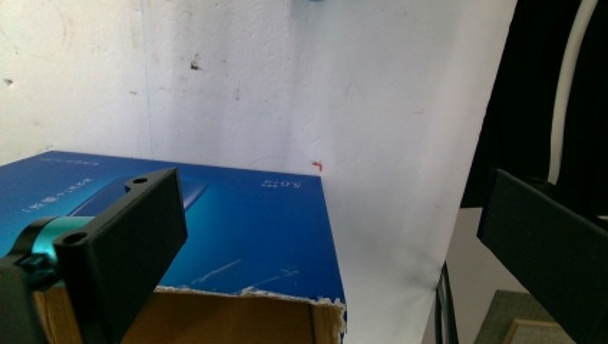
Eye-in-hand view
In the actual world, the spot at (157,263) is how far from the spot at (310,95)? Give it in metres. Tell me briefly. It comes to 0.211 m.
How much distance separates the camera from the spot at (310,95)? Give it in metres. Tell me briefly. The spot at (310,95) sits about 0.268 m away.
Compare the spot at (157,263) with the spot at (374,19): which one is closer to the camera? Tell me briefly. Pretty sure it's the spot at (157,263).
Distance between the spot at (311,197) and the spot at (119,195) please
Give it in metres. Tell me briefly. Roughly 0.134 m.
How far is the spot at (103,73) from me, looking through this camera? Give it in metres. Tell me briefly. The spot at (103,73) sits about 0.257 m away.
So how far away from us is the spot at (311,197) in this picture? Give it in metres. Tell me briefly. Around 0.242 m.
What is the depth value of the spot at (276,240)? Give it in metres. Tell me briefly. About 0.176 m.
